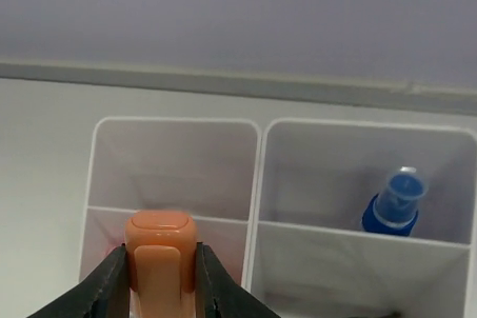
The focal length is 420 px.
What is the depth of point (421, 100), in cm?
36.5
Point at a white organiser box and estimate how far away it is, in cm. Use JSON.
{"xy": [286, 247], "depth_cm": 21.6}
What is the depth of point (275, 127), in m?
0.208
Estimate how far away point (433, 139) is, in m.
0.190
